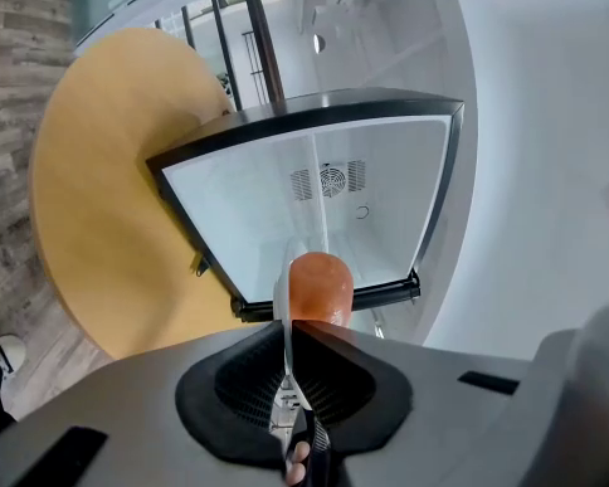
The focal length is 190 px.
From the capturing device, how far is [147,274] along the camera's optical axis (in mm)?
221

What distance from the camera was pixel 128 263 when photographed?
0.621 feet

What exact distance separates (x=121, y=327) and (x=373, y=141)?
22.81 inches

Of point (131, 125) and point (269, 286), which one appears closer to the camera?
point (131, 125)

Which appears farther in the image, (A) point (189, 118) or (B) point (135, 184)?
(A) point (189, 118)

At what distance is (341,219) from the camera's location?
1.892 ft

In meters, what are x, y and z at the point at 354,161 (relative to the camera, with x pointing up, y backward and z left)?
(0.205, -0.449, -0.128)

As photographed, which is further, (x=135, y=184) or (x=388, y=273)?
(x=388, y=273)

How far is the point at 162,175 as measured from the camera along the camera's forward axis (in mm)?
219

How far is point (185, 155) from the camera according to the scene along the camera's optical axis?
8.09 inches

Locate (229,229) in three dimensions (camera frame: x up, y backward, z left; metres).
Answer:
(0.030, -0.406, 0.169)

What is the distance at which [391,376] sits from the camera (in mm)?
57

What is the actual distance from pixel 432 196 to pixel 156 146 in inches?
19.08

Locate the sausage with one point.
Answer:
[318, 286]

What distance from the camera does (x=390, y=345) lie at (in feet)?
0.254

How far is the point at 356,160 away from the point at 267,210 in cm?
28.0

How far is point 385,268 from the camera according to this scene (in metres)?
0.483

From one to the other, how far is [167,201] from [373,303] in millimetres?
492
